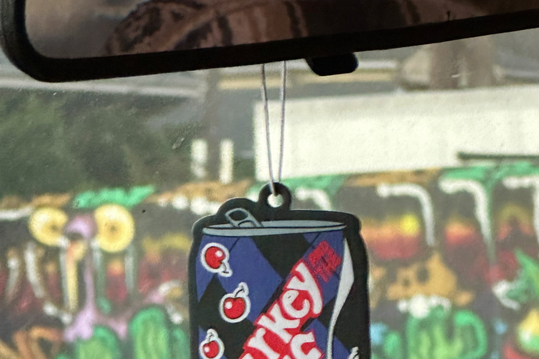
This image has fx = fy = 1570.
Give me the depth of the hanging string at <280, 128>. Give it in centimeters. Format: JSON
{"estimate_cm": 44.5}
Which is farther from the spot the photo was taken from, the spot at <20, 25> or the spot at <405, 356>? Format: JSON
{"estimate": "spot at <405, 356>"}
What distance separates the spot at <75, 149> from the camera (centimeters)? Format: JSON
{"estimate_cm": 43.5}
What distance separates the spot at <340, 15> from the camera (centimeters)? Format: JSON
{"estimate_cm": 33.6}
